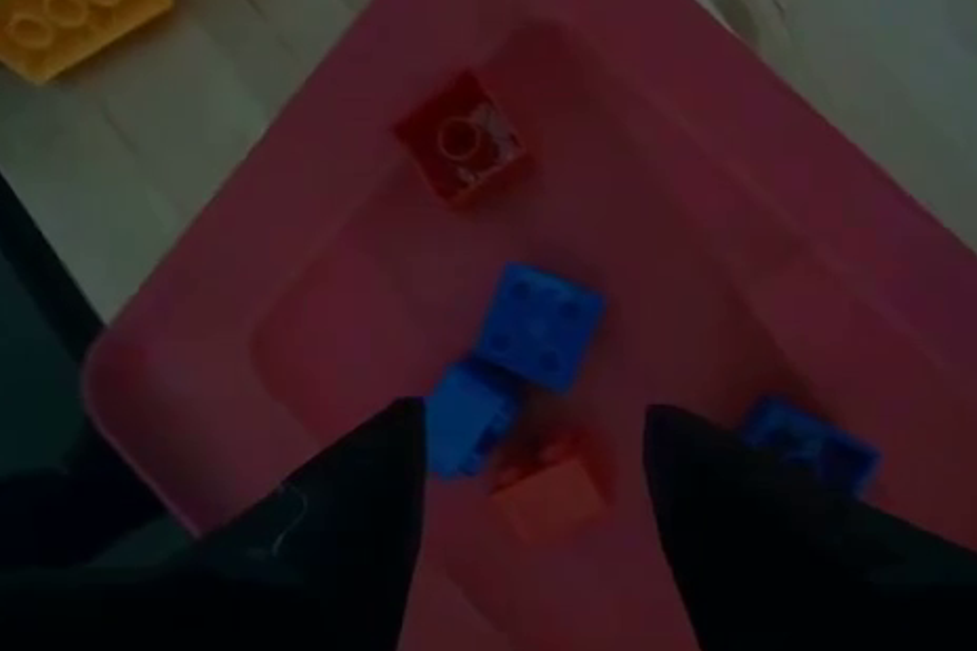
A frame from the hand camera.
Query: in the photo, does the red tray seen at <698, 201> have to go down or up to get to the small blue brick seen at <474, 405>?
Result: Down.
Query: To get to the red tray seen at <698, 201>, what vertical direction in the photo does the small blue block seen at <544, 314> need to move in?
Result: Up.
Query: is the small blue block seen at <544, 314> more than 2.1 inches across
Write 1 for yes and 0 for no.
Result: 0
